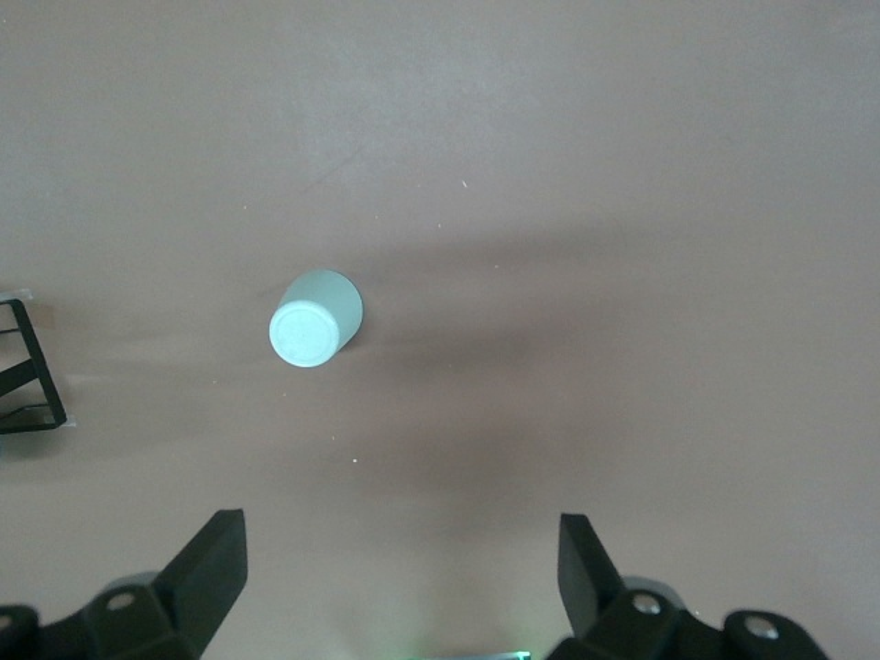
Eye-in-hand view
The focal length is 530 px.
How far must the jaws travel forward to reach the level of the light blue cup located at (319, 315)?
About 26.2 cm along the axis.
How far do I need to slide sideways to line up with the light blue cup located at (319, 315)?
Something like 8.4 cm left.
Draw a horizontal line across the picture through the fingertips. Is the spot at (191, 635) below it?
Yes.
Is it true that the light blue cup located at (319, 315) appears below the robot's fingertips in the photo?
No.
